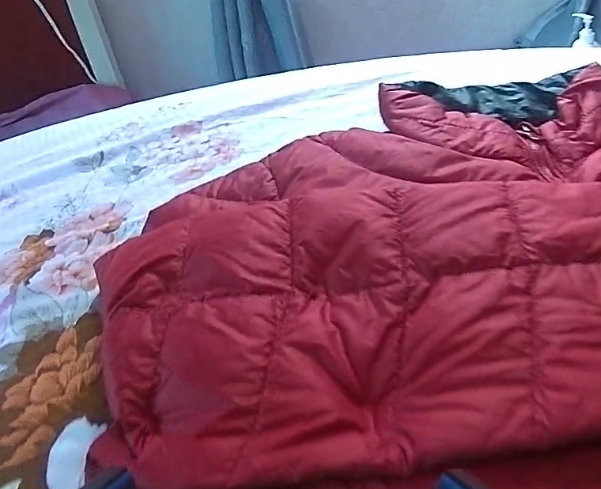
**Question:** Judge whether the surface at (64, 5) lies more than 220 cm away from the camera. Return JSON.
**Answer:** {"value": false}

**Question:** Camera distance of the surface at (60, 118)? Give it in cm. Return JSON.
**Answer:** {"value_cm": 131.1}

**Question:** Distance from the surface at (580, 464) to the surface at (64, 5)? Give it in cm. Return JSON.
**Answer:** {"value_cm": 141.2}

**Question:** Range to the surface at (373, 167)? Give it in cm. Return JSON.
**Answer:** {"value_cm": 34.1}

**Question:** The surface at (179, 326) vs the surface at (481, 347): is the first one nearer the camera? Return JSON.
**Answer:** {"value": false}

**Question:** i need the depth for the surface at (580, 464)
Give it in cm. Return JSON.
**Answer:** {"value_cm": 17.7}

